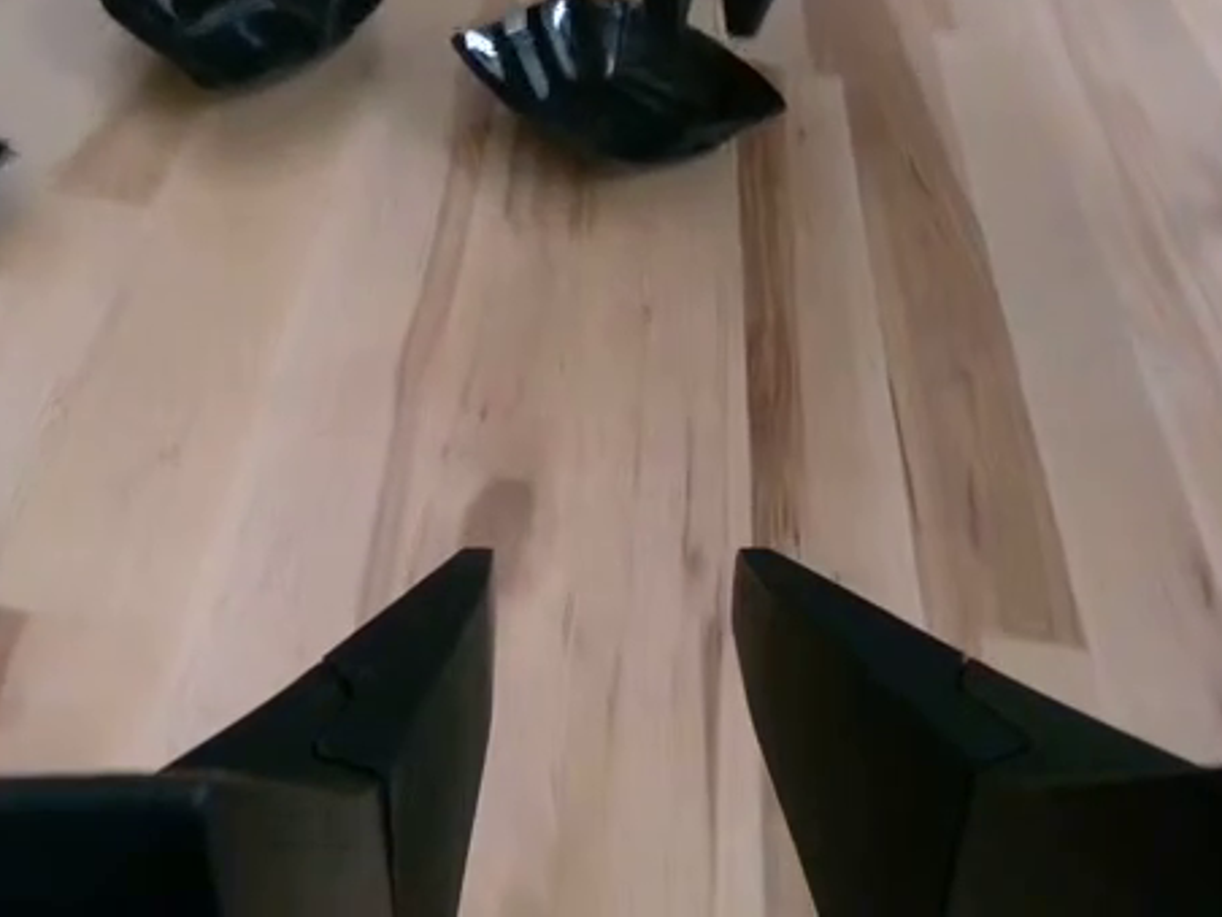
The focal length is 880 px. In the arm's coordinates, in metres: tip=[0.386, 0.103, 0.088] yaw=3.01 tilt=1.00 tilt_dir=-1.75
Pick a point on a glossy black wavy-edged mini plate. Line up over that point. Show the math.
Glossy black wavy-edged mini plate: pixel (631, 87)
Where the gripper would land: (553, 787)
Offset right in the picture ≈ 0.024 m
Offset up in the picture ≈ 0.227 m
Picture right, in the arm's axes = (cos(yaw), sin(yaw)) = (cos(3.01), sin(3.01)) = (-0.991, 0.131)
Picture up, in the arm's axes = (-sin(yaw), cos(yaw)) = (-0.131, -0.991)
Move = offset right × picture right + offset up × picture up = 0.024 × (-0.991, 0.131) + 0.227 × (-0.131, -0.991) = (-0.054, -0.222) m
Target = tip + move = (0.386, 0.103) + (-0.054, -0.222) = (0.332, -0.119) m
Length of the move = √((-0.054)² + (-0.222)²) = 0.228 m
Lined up before moving (within 0.02 m)? 0.228 ≥ 0.02, so no
